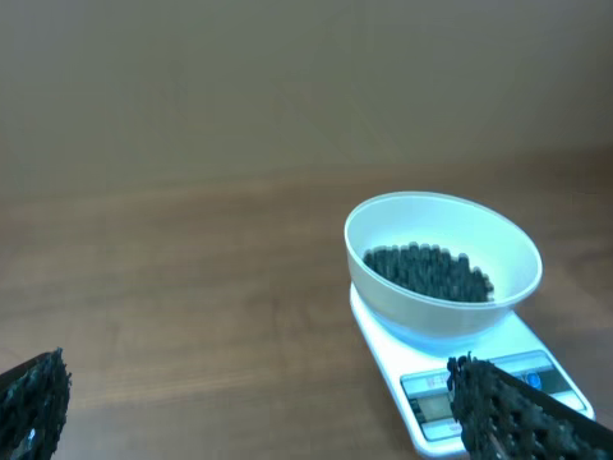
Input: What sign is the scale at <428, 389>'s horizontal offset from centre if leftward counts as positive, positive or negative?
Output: negative
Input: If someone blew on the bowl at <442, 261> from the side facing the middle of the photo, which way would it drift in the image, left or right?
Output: right
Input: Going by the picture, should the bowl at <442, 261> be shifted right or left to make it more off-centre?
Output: right
